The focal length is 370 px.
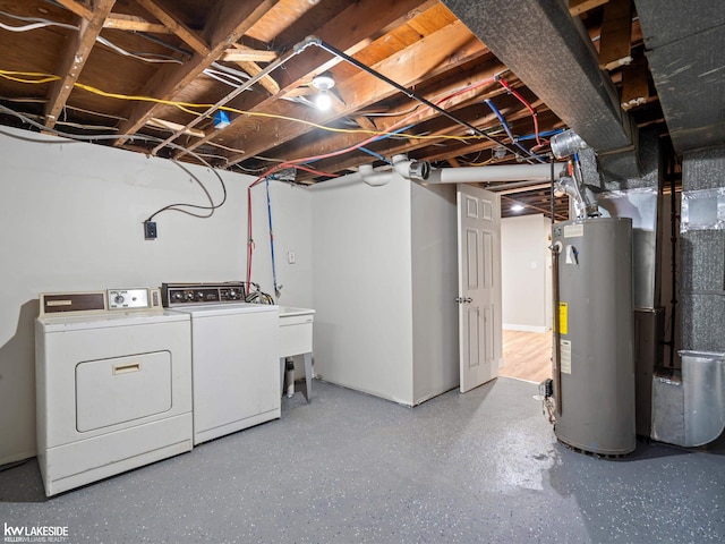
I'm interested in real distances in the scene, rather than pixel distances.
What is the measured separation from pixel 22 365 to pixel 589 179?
4022 millimetres

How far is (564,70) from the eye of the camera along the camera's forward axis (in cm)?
138

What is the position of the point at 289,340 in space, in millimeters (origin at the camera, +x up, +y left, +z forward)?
(-575, 613, 3068)

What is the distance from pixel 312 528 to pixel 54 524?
1214 mm

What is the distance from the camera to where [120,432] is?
2096 millimetres

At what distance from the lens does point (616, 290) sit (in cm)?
223

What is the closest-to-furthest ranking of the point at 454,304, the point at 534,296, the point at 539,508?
the point at 539,508
the point at 454,304
the point at 534,296

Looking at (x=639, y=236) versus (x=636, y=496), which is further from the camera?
(x=639, y=236)

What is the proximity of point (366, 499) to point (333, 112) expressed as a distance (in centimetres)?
213

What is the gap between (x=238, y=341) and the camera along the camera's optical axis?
2.62 meters

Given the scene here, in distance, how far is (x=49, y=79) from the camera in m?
1.85

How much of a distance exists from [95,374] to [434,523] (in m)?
1.93

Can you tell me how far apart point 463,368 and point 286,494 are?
6.57ft

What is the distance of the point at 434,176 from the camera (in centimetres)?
309

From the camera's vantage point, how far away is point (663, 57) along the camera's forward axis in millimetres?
1336

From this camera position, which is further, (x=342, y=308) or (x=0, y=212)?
(x=342, y=308)

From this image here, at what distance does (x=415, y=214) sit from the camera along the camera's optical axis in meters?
3.14

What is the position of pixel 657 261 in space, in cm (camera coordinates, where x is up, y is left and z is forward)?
(7, -200, 247)

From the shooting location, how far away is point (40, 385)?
6.68 ft

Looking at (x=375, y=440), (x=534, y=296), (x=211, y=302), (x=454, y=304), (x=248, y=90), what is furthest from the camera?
(x=534, y=296)

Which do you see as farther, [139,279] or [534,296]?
[534,296]

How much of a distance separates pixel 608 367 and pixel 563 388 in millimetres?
302

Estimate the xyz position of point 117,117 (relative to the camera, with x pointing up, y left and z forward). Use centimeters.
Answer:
(102, 161, 240)
